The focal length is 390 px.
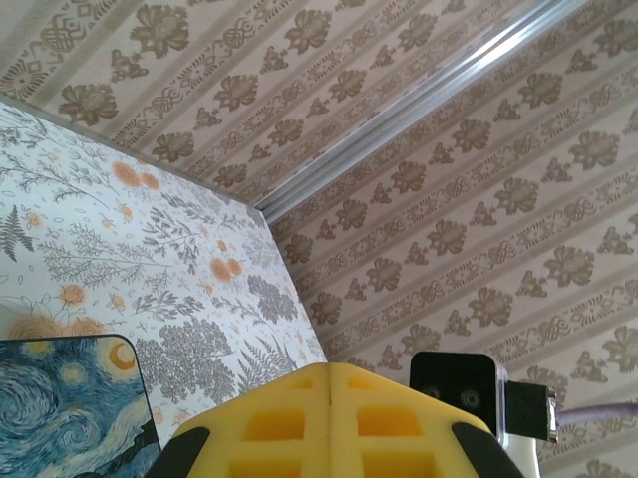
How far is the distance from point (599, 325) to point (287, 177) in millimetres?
610

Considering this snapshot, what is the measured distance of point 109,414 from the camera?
0.789ft

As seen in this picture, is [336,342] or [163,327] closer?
[163,327]

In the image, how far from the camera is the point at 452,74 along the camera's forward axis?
2.399 ft

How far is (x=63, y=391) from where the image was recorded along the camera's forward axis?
0.225 meters

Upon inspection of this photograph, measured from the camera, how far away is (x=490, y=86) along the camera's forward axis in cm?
72.0

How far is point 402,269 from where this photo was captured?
2.385 ft

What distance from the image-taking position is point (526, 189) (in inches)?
26.01

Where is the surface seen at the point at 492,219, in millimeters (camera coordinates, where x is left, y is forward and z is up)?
(-297, 675, 35)

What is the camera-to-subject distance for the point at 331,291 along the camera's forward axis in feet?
2.559

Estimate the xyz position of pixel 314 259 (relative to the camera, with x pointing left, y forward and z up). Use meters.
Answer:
(0.017, 0.811, -0.041)

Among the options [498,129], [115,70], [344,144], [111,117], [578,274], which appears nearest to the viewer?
[115,70]

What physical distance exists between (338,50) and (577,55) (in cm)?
42.5

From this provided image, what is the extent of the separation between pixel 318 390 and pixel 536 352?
648 millimetres

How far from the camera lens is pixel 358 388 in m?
0.077

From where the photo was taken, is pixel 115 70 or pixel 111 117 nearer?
pixel 115 70

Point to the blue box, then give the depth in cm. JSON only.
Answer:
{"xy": [60, 408], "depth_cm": 21.9}
